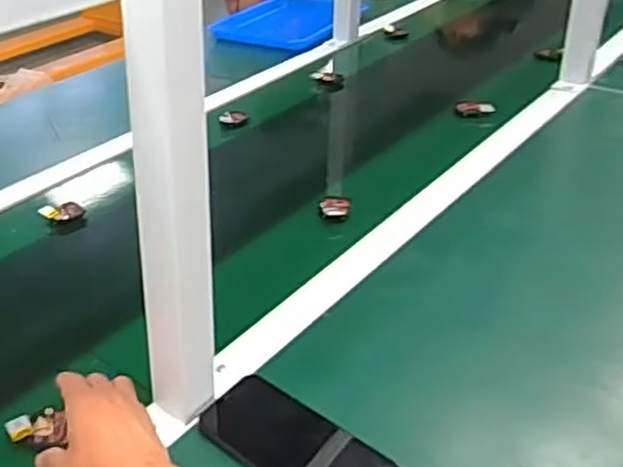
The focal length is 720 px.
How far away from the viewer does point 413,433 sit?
2.148 ft

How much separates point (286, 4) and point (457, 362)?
1107mm

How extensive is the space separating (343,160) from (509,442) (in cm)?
96.5

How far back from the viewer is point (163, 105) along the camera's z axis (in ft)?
1.555

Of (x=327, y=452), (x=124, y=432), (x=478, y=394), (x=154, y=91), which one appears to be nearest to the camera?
(x=154, y=91)

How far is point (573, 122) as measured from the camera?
1219 mm

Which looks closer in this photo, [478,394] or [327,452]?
[327,452]

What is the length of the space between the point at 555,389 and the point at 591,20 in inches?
27.54

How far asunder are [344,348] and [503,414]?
0.454ft

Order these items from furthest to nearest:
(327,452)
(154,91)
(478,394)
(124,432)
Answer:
(478,394)
(327,452)
(124,432)
(154,91)

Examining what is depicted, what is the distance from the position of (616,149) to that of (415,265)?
0.535m

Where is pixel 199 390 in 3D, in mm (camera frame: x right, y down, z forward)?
(-97, 130, 622)

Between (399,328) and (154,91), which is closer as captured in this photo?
(154,91)

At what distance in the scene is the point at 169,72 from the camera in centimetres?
46.3

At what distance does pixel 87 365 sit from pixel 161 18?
381 millimetres

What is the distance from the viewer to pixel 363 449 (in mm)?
610

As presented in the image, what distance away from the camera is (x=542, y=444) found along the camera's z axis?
661mm

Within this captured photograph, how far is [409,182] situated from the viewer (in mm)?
998

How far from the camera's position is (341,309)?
763mm

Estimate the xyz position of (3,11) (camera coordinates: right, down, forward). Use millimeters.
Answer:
(-175, -126, 375)

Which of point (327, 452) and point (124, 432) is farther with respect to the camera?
point (327, 452)

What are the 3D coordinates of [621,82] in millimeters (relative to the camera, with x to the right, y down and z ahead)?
(488, -254, 1303)

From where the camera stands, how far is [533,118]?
115.9 centimetres
